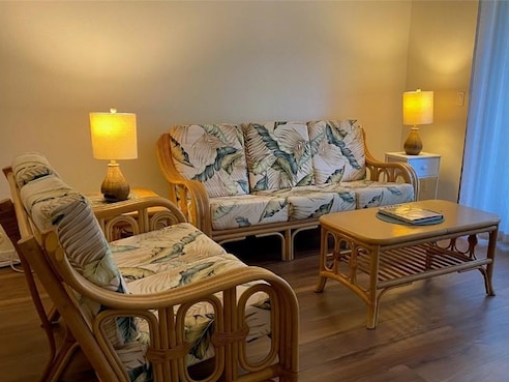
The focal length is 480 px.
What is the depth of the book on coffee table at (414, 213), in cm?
273.2
